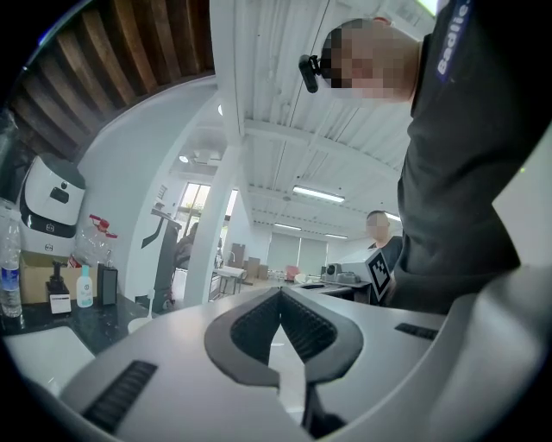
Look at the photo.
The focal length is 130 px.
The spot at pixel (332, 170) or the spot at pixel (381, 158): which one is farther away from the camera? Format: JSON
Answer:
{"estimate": "spot at pixel (332, 170)"}
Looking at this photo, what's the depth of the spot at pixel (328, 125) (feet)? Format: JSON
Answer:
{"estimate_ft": 5.0}
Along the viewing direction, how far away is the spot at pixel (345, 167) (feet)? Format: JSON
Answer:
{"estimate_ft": 7.4}
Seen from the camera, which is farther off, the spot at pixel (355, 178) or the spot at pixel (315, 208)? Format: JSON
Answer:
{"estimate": "spot at pixel (315, 208)"}
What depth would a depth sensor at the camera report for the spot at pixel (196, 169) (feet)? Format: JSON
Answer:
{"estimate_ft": 9.5}
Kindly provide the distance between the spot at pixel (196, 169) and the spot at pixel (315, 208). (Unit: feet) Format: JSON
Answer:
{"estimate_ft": 11.2}
